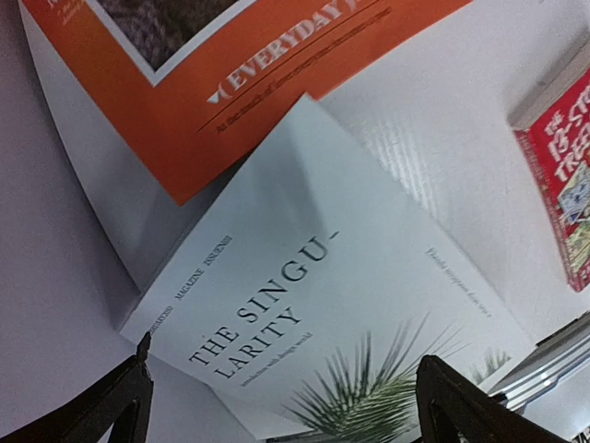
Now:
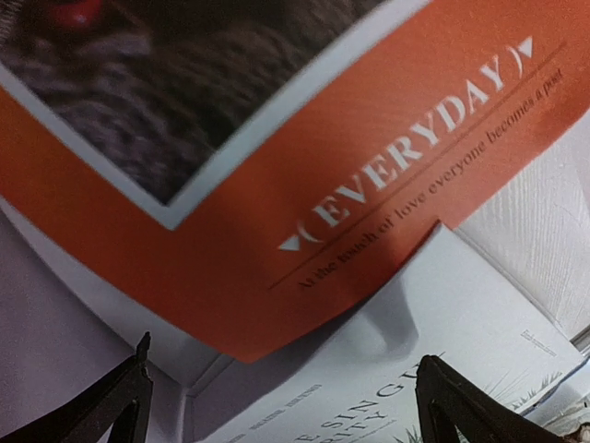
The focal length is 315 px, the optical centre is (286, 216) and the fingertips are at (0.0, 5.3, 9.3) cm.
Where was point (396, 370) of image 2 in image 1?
[294, 241]
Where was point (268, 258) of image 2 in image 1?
[200, 108]
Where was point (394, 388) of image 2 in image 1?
[297, 269]
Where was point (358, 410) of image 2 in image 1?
[268, 295]
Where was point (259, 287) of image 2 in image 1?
[194, 129]
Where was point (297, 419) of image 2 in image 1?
[215, 291]
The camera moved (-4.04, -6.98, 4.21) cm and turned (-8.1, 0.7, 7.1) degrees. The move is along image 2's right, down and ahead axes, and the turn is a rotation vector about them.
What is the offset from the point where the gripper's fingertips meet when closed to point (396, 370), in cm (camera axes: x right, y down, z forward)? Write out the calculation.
In image 1: (294, 241)
Lens distortion: too large to triangulate
Depth by eye ≈ 10.6 cm
Right of the camera ≈ 4.2 cm
Down from the camera ≈ 5.9 cm
From the fingertips = (right, down, depth) - fingertips = (4.2, 5.9, 10.6) - (0.0, 5.3, 9.3) = (4.2, 0.6, 1.3) cm
Would the fingertips close on that exact spot? maybe
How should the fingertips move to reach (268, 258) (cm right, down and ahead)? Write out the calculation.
In image 1: (200, 108)
Lens distortion: small
Without the rotation = (200, 108) rotated by (8.1, -0.7, -7.1) degrees = (174, 68)
Disparity in y = 68 - 258 = -190 px
Pixels from centre = 68 - 216 = -148 px
Depth = (focal length · move down - pixels from centre · move ahead) / disparity = (315 · (-6.98) - (-148) · 4.21) / (-190) = (-2198.7 - (-623.08)) / (-190) = -1575.62 / (-190) = 8.3 cm
Right of the camera = (x - centre x) · depth / focal length = (268 - 286) · 8.3 / 315 = -0.5 cm
Down from the camera = (y - centre y) · depth / focal length = (258 - 216) · 8.3 / 315 = 1.1 cm
From the fingertips = (right, down, depth) - fingertips = (-0.5, 1.1, 8.3) - (0.0, 5.3, 9.3) = (-0.5, -4.2, -1.0) cm
Would the fingertips close on that exact spot? no
